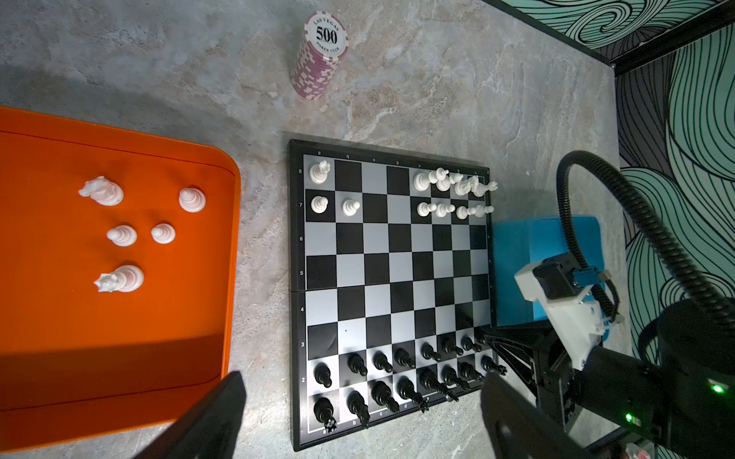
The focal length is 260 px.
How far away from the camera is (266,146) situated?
10.34 inches

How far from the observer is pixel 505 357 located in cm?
31.0

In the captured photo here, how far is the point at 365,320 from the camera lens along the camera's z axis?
0.28 m

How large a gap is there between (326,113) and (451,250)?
21.7cm

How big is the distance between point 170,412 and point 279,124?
246 mm

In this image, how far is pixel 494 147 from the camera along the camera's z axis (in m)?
0.40

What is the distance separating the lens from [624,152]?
2.012ft

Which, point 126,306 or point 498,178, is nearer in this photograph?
point 126,306

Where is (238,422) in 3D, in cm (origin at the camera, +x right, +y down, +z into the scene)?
(-4.2, 5.9, 8.8)

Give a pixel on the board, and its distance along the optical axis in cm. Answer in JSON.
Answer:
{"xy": [397, 258], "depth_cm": 30.0}

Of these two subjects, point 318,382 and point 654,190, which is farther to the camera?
point 654,190

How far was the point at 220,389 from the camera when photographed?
82 mm

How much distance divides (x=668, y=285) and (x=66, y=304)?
923 mm

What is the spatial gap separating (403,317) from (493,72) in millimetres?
385

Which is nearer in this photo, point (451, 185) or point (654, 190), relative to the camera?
point (451, 185)

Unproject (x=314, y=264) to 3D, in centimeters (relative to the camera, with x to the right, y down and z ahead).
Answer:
(-4.8, 2.7, 26.1)

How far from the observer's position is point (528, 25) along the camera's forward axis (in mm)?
457

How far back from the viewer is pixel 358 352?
0.901ft

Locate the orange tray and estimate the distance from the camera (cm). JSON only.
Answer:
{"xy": [59, 318], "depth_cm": 19.3}
